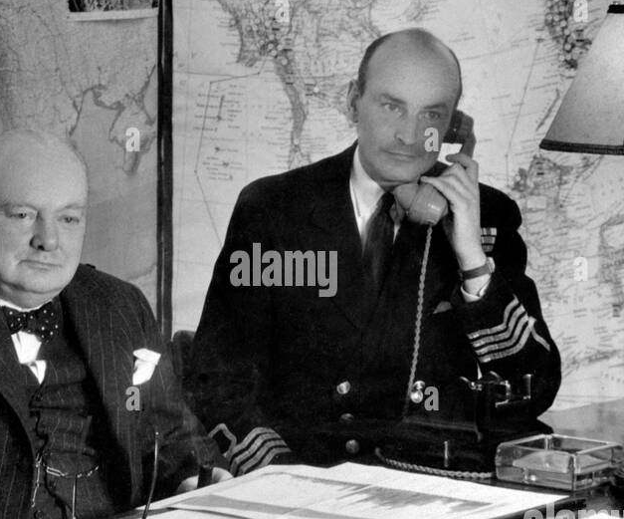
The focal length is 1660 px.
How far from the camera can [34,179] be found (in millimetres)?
3410

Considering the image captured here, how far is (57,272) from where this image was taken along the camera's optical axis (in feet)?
10.7

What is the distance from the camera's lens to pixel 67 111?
367 cm

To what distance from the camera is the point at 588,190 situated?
3885mm

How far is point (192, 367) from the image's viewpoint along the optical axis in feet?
12.8

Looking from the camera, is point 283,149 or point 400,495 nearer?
point 400,495

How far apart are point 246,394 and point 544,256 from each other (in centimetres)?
78

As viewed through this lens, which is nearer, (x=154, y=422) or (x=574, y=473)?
(x=574, y=473)

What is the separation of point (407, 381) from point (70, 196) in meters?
0.91

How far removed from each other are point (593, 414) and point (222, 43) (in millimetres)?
1404

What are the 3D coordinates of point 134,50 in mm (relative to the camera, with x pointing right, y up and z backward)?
(-415, 489, -3895)

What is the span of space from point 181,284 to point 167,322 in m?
0.10

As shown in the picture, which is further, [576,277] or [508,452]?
[576,277]

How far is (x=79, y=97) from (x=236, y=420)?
0.81m

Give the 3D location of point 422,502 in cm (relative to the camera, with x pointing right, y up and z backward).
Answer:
(15, -34, -229)

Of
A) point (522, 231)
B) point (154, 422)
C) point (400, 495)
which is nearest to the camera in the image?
point (400, 495)

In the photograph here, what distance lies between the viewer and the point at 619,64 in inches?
98.0

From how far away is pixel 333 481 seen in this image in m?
2.40

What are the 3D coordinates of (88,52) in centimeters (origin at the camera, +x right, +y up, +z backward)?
(-50, 46, -372)

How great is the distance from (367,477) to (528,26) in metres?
1.77

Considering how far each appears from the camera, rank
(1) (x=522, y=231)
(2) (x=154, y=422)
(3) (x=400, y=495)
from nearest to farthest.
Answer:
(3) (x=400, y=495)
(2) (x=154, y=422)
(1) (x=522, y=231)

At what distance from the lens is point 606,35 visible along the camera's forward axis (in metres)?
2.53

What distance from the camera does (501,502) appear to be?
2329 mm
